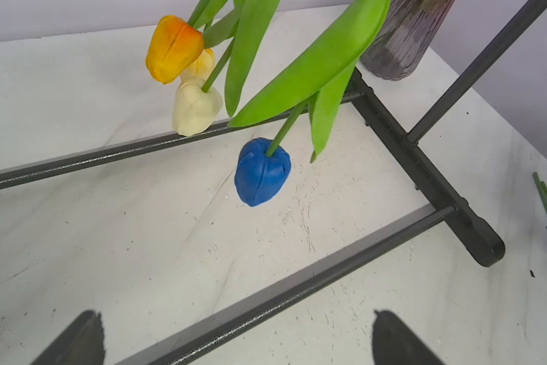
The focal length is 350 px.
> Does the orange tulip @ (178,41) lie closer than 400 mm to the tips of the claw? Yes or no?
Yes.
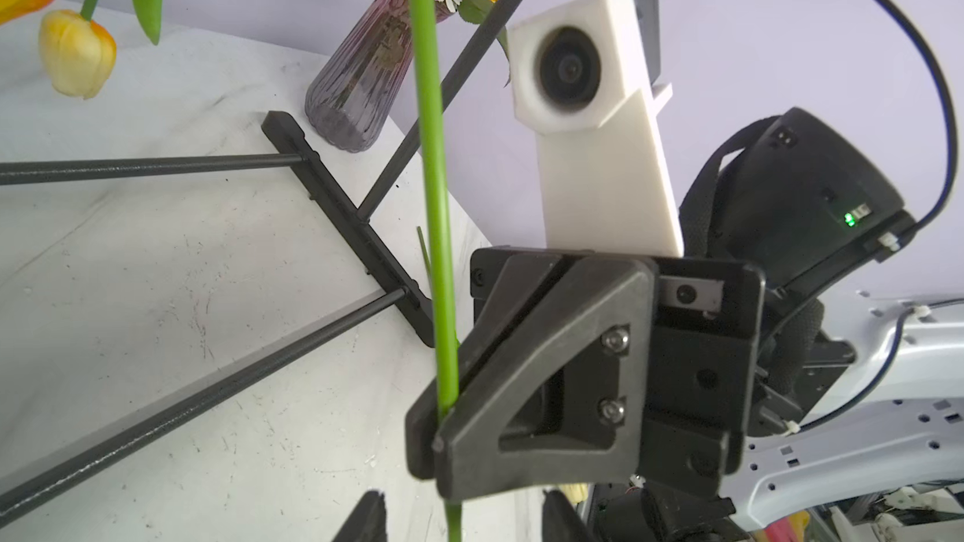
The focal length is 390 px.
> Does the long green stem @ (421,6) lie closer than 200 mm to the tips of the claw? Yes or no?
Yes.
